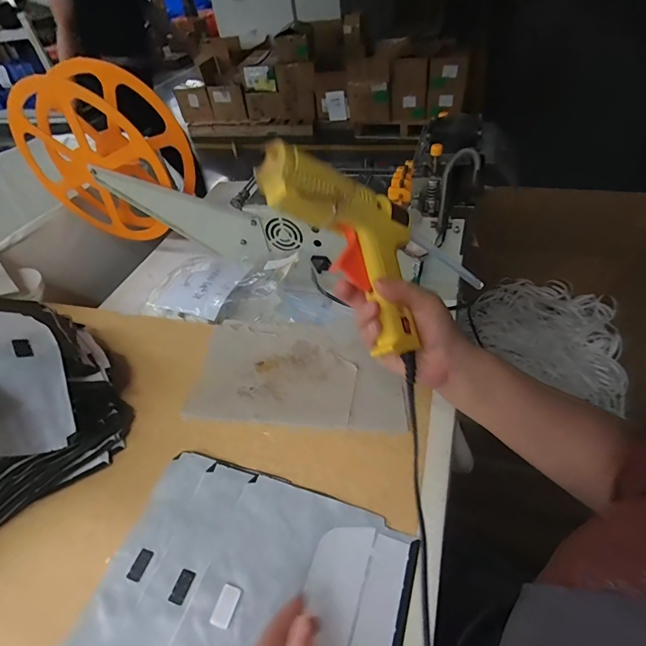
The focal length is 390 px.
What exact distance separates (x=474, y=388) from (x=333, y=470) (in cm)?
19.6

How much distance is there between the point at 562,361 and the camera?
118.9 centimetres

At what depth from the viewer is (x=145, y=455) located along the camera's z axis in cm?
50.4

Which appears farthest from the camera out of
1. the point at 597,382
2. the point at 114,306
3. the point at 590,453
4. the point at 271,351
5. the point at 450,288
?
the point at 597,382

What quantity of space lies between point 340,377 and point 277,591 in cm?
25.9

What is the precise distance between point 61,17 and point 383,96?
177.1 cm

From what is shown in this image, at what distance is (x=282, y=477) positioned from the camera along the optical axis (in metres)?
0.468

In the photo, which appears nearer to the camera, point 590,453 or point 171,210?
point 590,453

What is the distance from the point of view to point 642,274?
1.250 metres

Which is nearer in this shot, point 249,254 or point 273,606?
point 273,606

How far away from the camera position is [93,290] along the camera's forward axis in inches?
37.03

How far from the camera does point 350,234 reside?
13.68 inches

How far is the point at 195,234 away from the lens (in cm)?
80.2

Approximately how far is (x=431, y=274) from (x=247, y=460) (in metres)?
0.445

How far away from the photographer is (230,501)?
445 mm

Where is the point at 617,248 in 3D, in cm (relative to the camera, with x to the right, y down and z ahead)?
(88.5, -22.5, 117.7)

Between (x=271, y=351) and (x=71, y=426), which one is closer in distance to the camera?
(x=71, y=426)

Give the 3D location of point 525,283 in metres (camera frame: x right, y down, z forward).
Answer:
(0.685, -0.132, 1.323)

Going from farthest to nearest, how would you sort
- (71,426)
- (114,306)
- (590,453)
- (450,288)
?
1. (114,306)
2. (450,288)
3. (71,426)
4. (590,453)

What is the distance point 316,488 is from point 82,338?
421 millimetres

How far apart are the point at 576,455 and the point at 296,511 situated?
0.283 m

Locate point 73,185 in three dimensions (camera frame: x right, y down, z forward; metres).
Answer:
(-0.570, -0.314, 0.896)

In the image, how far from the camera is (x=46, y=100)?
733mm
